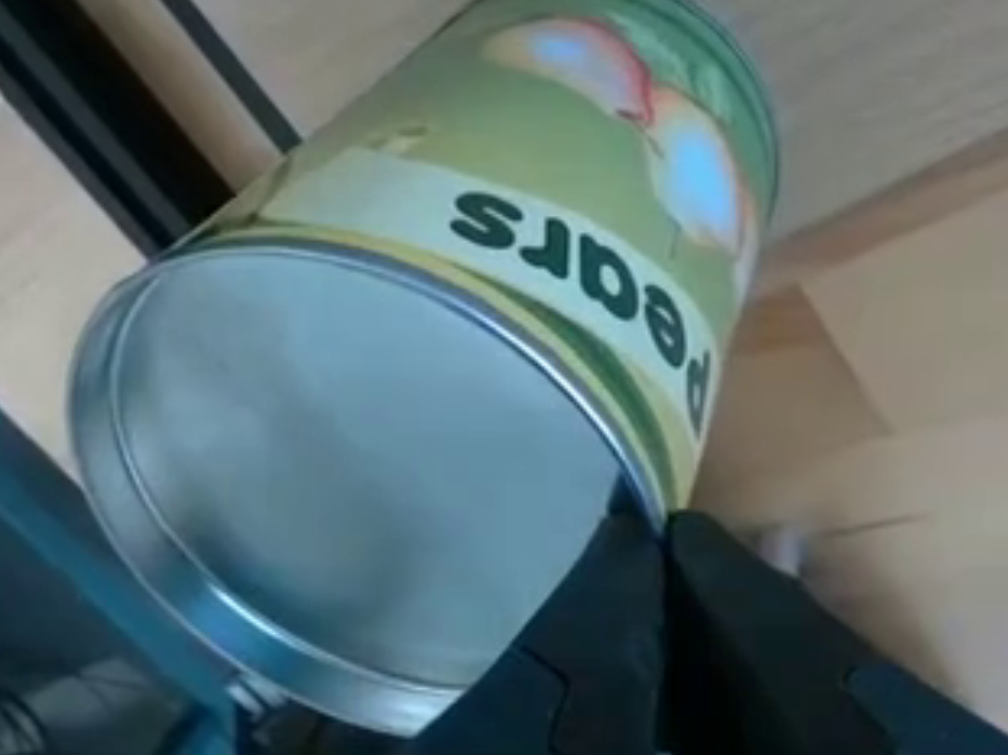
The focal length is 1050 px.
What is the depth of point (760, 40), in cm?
17.0
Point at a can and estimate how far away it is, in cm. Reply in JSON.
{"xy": [400, 367], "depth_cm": 12.1}
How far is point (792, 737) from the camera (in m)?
0.06
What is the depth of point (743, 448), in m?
0.28
